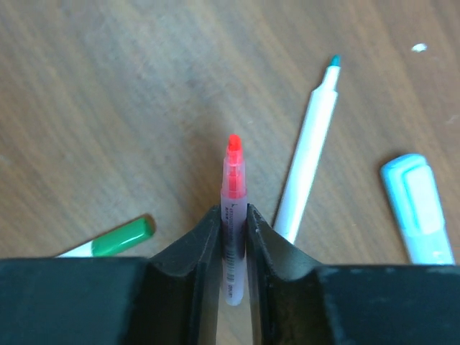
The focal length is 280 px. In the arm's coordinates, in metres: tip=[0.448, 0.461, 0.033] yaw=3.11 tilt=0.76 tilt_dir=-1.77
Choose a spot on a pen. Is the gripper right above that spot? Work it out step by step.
Pen: pixel (323, 98)
Spot straight below the gripper: (233, 210)
Error right in the picture ≈ 0.049 m
Error up in the picture ≈ 0.060 m
Picture right, in the arm's axes = (cos(yaw), sin(yaw)) = (cos(3.11), sin(3.11)) = (-1.000, 0.032)
Picture up, in the arm's axes = (-sin(yaw), cos(yaw)) = (-0.032, -1.000)
Move = error right × picture right + error up × picture up = 0.049 × (-1.000, 0.032) + 0.060 × (-0.032, -1.000) = (-0.051, -0.058) m
Goal = tip + move = (0.448, 0.461) + (-0.051, -0.058) = (0.397, 0.403) m
Distance to move = √((-0.051)² + (-0.058)²) = 0.077 m
Lined up (within 0.02 m)? 0.077 ≥ 0.02, so no
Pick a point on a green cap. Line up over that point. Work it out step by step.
Green cap: pixel (126, 236)
Spot straight below the gripper: (233, 210)
Error right in the picture ≈ -0.056 m
Error up in the picture ≈ -0.013 m
Picture right, in the arm's axes = (cos(yaw), sin(yaw)) = (cos(3.11), sin(3.11)) = (-1.000, 0.032)
Picture up, in the arm's axes = (-sin(yaw), cos(yaw)) = (-0.032, -1.000)
Move = error right × picture right + error up × picture up = -0.056 × (-1.000, 0.032) + (-0.013) × (-0.032, -1.000) = (0.056, 0.011) m
Goal = tip + move = (0.448, 0.461) + (0.056, 0.011) = (0.504, 0.472) m
Distance to move = √(0.056² + 0.011²) = 0.057 m
Lined up before moving (within 0.02 m)? 0.057 ≥ 0.02, so no
